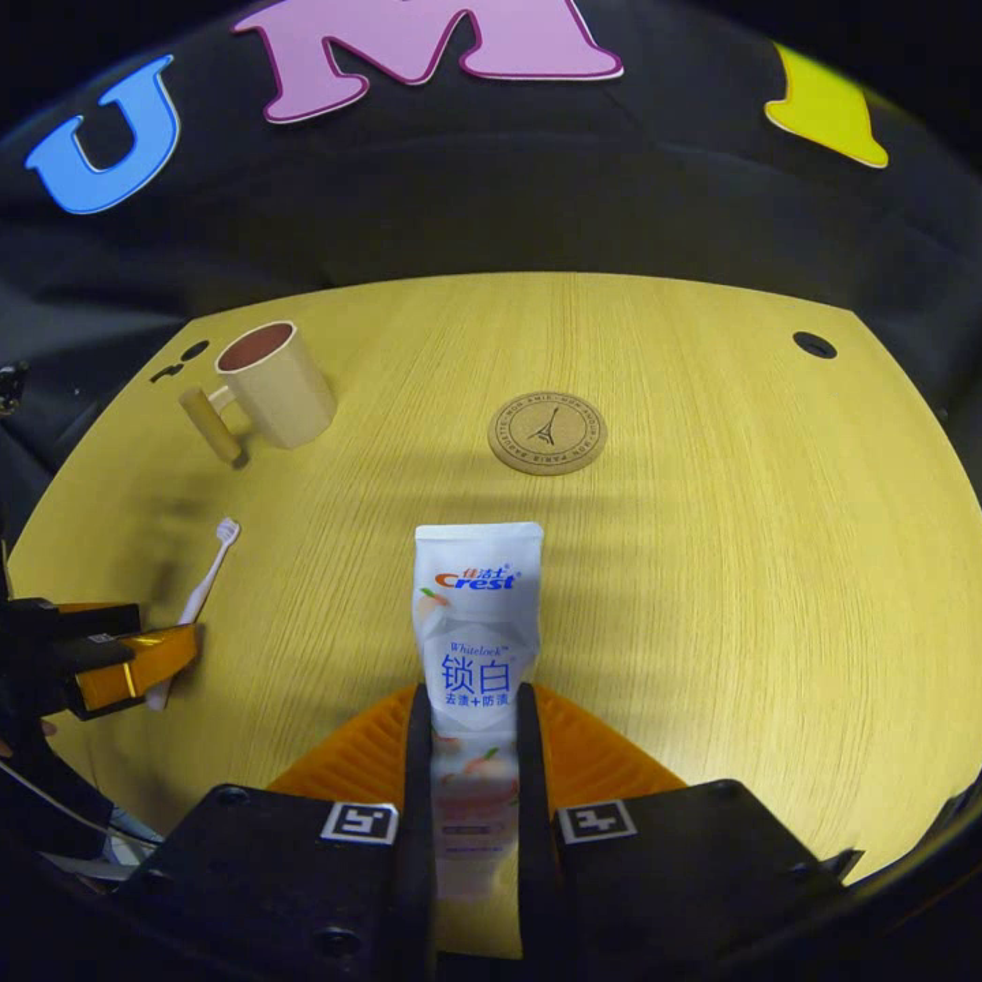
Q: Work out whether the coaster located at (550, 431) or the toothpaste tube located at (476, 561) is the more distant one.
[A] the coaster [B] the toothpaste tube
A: A
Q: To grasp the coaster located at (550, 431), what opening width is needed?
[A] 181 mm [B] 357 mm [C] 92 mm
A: C
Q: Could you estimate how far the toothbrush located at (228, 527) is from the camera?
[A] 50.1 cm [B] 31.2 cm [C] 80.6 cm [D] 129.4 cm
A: B
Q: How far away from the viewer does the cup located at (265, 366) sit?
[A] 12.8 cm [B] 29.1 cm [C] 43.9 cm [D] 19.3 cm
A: B
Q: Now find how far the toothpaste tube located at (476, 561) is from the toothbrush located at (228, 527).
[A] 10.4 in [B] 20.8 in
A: A
